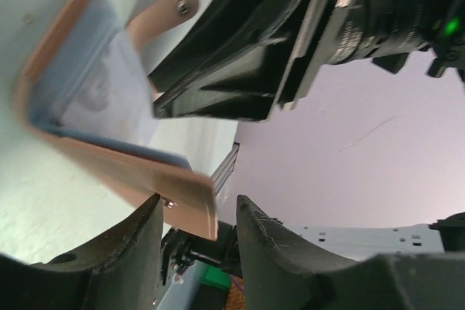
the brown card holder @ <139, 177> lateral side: left
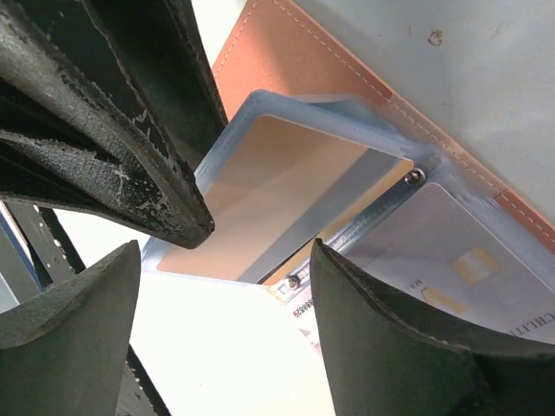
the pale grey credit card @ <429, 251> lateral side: right
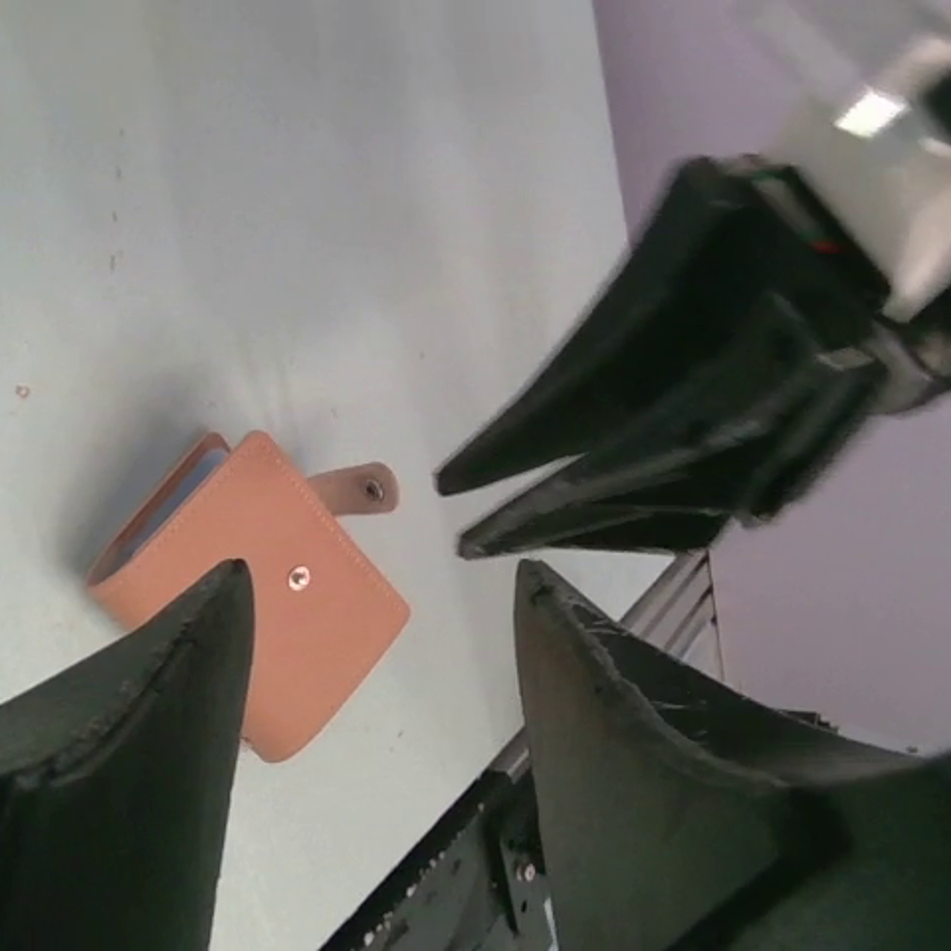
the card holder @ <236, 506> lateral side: left
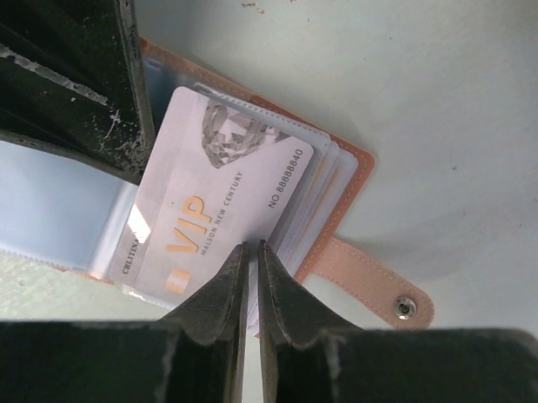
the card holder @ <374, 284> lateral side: right
